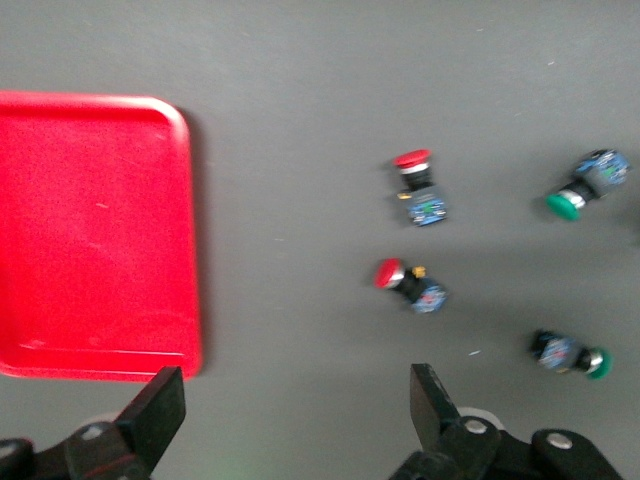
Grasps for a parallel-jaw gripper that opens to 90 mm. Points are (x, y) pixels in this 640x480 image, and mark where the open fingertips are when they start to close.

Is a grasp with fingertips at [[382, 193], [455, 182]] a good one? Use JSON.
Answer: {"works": true}

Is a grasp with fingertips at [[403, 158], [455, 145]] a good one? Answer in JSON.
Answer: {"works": false, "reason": "finger_hits_object"}

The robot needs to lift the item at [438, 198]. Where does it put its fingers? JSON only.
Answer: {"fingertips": [[391, 196], [444, 179]]}

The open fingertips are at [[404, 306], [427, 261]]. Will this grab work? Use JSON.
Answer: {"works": true}

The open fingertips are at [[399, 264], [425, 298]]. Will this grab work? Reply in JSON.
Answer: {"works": false, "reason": "too_narrow"}

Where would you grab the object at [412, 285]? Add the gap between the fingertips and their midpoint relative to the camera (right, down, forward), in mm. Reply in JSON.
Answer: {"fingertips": [[396, 301], [424, 258]], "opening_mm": 61, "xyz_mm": [102, 42, 453]}

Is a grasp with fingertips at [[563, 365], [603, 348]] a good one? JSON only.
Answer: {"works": false, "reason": "finger_hits_object"}

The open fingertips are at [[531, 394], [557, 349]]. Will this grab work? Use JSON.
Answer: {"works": false, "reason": "finger_hits_object"}

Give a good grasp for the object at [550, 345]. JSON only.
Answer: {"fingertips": [[545, 380], [577, 319]]}

